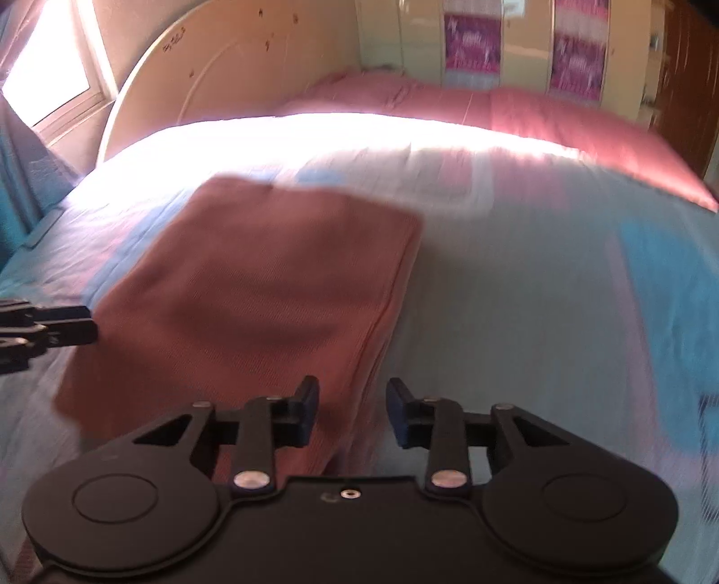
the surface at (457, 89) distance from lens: 148.1cm
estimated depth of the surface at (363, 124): 47.0cm
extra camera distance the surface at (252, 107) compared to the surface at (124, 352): 93.8cm
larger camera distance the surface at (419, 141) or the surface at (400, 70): The surface at (400, 70)
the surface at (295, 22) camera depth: 113.0cm
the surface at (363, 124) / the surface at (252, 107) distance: 92.1cm
